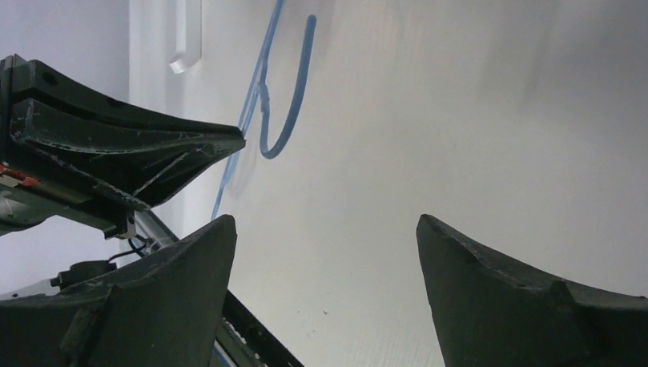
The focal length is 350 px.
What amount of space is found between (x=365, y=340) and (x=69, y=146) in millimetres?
229

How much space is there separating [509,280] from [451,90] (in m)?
0.144

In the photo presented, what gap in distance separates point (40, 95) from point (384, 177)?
0.652ft

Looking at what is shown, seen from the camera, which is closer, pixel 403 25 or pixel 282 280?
pixel 403 25

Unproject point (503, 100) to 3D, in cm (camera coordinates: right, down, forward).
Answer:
(9.3, -4.3, 17.6)

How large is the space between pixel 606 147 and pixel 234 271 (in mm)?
371

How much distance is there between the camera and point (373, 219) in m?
0.248

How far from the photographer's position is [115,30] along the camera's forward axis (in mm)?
678

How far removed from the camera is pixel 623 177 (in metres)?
0.143

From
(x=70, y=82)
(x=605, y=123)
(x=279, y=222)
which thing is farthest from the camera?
(x=279, y=222)

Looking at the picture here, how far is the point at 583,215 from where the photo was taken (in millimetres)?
155

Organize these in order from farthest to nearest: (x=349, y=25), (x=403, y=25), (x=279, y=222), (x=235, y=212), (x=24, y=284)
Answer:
(x=24, y=284) > (x=235, y=212) > (x=279, y=222) > (x=349, y=25) > (x=403, y=25)

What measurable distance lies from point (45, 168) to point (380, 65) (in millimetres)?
200

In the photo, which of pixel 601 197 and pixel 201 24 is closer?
pixel 601 197

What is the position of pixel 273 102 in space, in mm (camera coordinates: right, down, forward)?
(-47, -76, 326)

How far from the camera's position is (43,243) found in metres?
0.706

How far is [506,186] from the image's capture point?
17.8cm

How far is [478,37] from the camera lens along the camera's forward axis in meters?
0.183

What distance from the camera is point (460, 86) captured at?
193 mm

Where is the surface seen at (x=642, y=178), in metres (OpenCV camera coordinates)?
(0.132, -0.002, 0.139)

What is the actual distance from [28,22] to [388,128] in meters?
0.702

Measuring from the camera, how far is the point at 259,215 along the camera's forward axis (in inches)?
14.16

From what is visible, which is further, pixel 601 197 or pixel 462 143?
pixel 462 143
